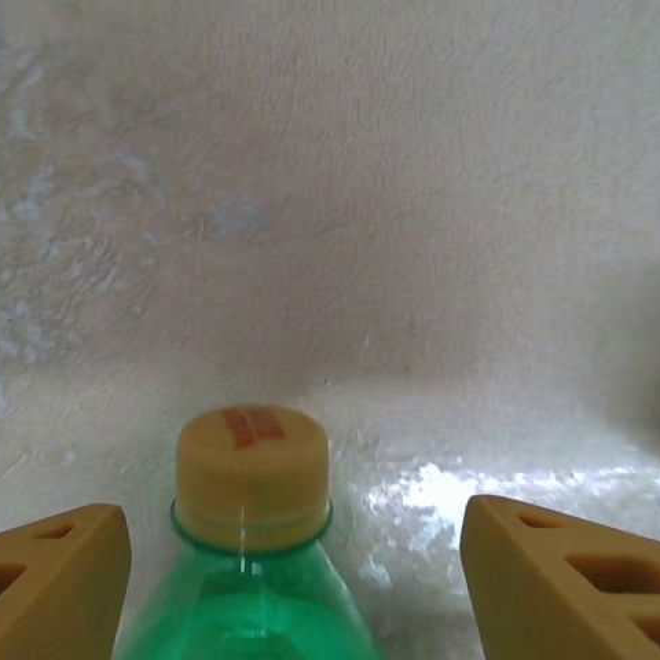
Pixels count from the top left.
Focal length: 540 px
**Question:** How broad is the yellow cap at (253,461)?
(1) 51mm
(2) 162mm
(3) 91mm
(4) 28mm
**Answer:** (4)

